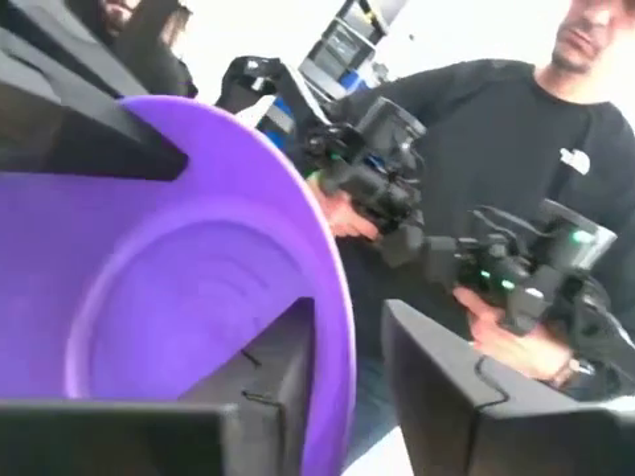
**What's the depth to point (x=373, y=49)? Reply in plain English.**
Roughly 3.808 metres.

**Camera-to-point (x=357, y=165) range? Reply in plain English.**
I'd say 0.586 metres.

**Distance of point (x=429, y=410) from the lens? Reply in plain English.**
Point (x=429, y=410) sits about 0.075 metres away.

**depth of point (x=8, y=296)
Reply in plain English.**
It's about 0.145 metres away.

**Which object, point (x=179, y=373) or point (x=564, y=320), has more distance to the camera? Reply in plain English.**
Point (x=564, y=320), it's more distant.

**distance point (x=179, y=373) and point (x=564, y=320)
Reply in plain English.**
Estimated: 0.513 metres.

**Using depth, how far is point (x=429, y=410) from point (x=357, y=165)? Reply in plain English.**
I get 0.529 metres.

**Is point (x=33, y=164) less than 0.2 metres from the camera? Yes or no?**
Yes.

